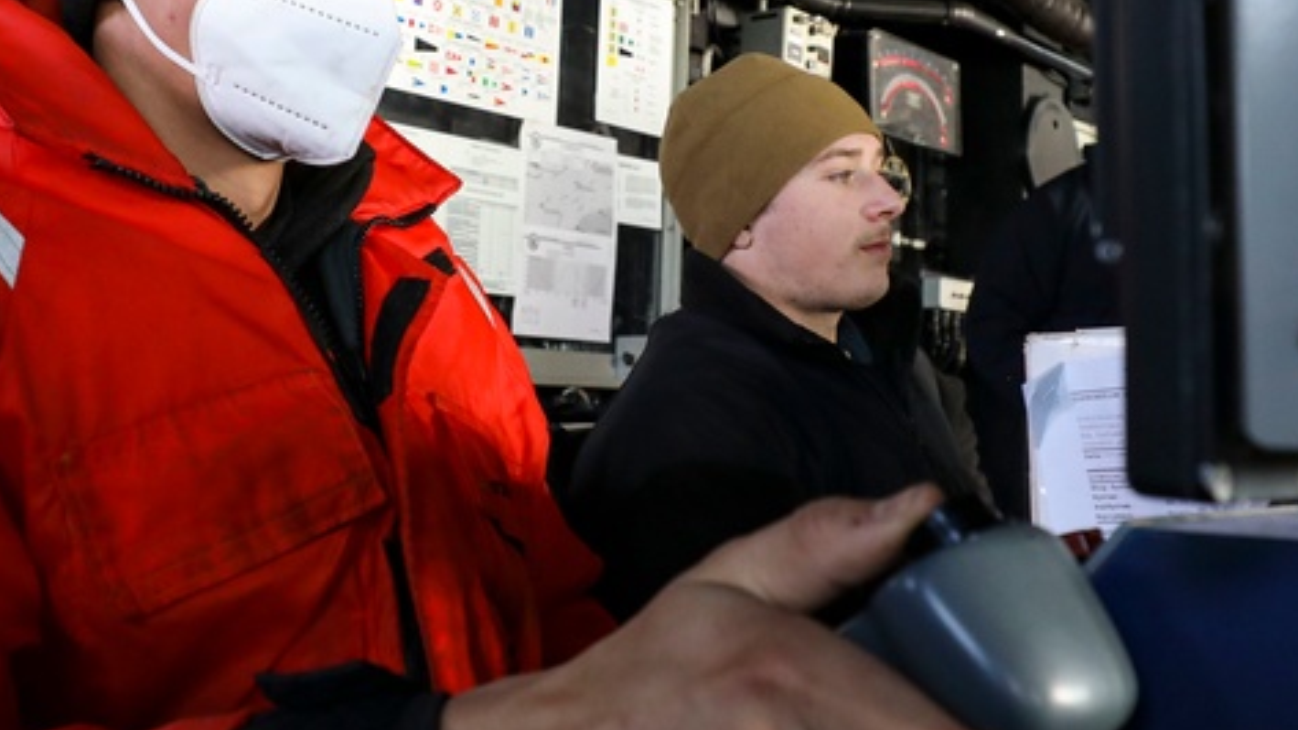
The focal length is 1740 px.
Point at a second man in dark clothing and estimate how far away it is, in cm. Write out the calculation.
Location: (758, 338)
Edges: (638, 607), (819, 80)
Apparent size = sqrt((819 - 638)^2 + (607 - 80)^2) = 557 px
True size: about 49.8 cm
Depth = focal length * true size / apparent size = 1740 * 49.8 / 557 = 155.6 cm
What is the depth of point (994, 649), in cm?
50.0
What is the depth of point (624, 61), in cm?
240.7
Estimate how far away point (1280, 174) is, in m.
0.47
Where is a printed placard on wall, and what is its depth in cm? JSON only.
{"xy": [481, 23], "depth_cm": 218.2}
